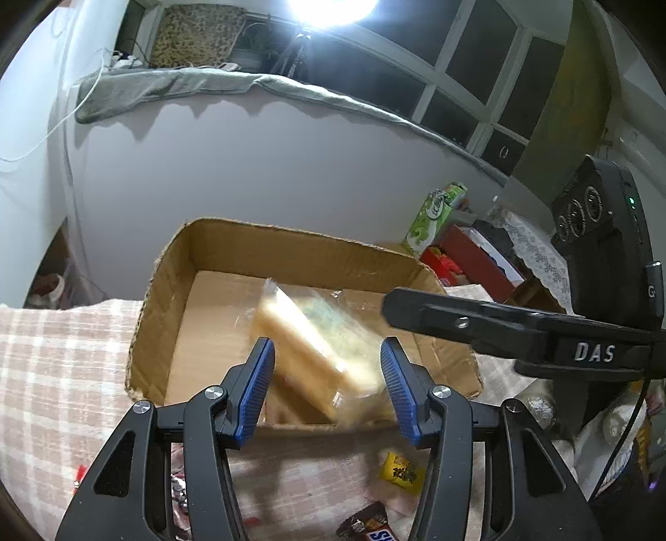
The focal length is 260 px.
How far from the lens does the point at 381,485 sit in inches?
5.83

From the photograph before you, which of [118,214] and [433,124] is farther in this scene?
[433,124]

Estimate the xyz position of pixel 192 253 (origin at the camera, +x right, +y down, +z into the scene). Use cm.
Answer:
(-13.2, -2.3, 22.4)

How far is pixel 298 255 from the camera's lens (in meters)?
0.255

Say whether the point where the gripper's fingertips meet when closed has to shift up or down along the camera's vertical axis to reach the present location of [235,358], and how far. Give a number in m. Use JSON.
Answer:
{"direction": "down", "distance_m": 0.032}

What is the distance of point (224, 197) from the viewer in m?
0.562

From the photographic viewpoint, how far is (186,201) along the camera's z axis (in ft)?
1.721

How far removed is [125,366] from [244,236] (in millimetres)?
162

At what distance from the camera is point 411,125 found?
0.607 metres

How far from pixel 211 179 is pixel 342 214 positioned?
394 millimetres

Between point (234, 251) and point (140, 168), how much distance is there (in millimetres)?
426

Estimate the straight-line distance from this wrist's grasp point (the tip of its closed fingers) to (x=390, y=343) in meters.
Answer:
0.035

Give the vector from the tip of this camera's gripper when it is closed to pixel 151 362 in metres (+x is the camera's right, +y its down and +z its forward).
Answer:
(-0.119, 0.023, 0.005)

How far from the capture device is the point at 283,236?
24.1 cm

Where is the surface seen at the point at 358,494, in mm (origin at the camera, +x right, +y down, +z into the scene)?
(22, 164, 141)

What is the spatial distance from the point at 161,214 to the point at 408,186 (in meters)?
0.728

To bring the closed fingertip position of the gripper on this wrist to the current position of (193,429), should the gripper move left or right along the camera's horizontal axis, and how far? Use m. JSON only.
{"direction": "left", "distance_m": 0.039}

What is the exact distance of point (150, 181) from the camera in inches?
17.64

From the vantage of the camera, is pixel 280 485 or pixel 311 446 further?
pixel 311 446

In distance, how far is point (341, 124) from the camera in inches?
21.50

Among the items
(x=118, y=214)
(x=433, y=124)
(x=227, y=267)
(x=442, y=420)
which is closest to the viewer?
(x=442, y=420)

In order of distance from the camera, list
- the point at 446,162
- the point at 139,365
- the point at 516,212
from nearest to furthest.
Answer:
1. the point at 139,365
2. the point at 446,162
3. the point at 516,212

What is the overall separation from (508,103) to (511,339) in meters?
2.421

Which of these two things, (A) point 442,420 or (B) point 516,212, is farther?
(B) point 516,212

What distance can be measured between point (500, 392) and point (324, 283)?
270mm

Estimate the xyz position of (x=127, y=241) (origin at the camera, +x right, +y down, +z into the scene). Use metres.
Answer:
(-0.521, -0.093, 0.509)

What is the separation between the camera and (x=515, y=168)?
0.820 meters
